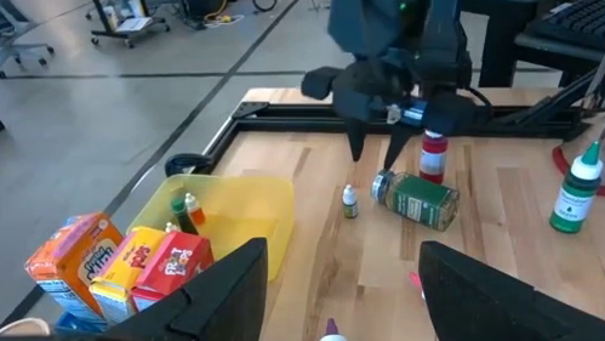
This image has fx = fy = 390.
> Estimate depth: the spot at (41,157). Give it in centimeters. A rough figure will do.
261 cm
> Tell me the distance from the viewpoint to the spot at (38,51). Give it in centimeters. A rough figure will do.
445 cm
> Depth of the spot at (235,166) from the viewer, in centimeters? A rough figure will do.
72 cm
